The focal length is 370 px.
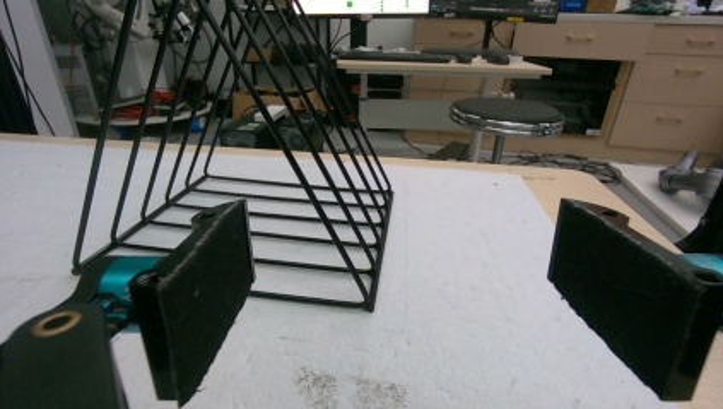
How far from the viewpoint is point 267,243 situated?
0.27 metres

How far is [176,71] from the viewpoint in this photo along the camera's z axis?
303.4 cm

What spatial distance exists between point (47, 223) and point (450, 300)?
31.0cm

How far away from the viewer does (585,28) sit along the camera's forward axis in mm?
2026

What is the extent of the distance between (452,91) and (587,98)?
2.688ft

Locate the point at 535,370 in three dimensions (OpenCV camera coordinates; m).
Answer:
(0.085, 0.081, 0.179)

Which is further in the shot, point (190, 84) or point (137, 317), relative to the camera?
point (190, 84)

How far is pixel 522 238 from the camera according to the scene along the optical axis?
0.29 metres

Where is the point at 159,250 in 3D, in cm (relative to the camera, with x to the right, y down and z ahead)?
(-14.1, 3.2, 25.9)

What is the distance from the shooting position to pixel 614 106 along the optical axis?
2217 millimetres

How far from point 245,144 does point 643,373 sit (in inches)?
63.27

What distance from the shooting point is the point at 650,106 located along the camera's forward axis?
215.9 cm

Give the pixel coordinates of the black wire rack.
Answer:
(257,170)

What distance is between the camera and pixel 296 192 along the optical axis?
1.156ft

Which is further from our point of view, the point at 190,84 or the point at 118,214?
the point at 190,84

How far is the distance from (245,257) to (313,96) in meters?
2.70

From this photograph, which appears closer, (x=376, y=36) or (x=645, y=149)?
(x=645, y=149)

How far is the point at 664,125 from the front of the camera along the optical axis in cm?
218.5
